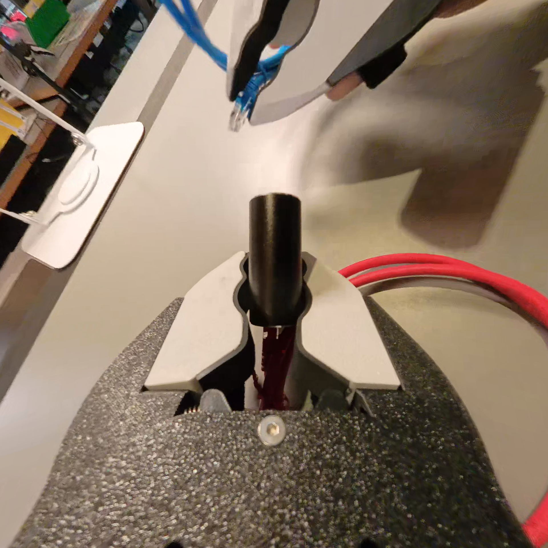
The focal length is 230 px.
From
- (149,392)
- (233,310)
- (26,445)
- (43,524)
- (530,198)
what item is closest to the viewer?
(43,524)

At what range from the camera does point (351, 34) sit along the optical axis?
0.10m

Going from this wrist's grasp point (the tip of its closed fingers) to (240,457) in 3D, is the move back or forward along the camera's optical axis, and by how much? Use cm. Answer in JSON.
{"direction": "back", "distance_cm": 9.8}

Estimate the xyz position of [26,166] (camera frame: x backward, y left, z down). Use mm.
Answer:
(-1061, 1143, -496)

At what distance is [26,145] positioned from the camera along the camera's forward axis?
109.2 cm

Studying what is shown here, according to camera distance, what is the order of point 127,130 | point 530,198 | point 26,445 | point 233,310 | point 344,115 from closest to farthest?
point 233,310 → point 530,198 → point 344,115 → point 26,445 → point 127,130

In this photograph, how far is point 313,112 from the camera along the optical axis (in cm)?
20.4

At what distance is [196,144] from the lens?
0.848 feet

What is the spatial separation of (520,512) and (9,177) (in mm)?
1704

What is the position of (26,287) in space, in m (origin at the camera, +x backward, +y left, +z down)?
(-0.309, 0.333, 0.019)

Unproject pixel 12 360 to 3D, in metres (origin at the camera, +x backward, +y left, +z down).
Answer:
(-0.265, 0.301, 0.100)

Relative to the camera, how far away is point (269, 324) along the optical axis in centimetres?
8.8

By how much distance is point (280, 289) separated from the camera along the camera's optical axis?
0.289 ft

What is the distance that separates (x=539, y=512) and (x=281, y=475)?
4.72 inches

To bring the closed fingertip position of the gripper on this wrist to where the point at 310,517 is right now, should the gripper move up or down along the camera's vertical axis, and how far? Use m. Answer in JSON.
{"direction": "down", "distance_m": 0.051}

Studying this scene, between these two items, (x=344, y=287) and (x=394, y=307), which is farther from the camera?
(x=394, y=307)

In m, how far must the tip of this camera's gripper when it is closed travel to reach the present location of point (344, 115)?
0.14

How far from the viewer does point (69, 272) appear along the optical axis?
27.9cm

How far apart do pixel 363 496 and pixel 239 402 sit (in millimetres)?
121

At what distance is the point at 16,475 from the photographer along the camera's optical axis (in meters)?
0.20

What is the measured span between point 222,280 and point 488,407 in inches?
5.25

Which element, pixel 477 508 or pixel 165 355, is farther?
pixel 165 355

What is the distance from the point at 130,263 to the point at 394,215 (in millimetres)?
245

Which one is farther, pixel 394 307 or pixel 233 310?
pixel 394 307

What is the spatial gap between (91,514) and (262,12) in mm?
184

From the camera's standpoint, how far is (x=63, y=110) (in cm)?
114.4

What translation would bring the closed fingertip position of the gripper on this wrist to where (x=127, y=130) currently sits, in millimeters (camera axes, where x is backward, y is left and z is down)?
(-188, 210, -197)
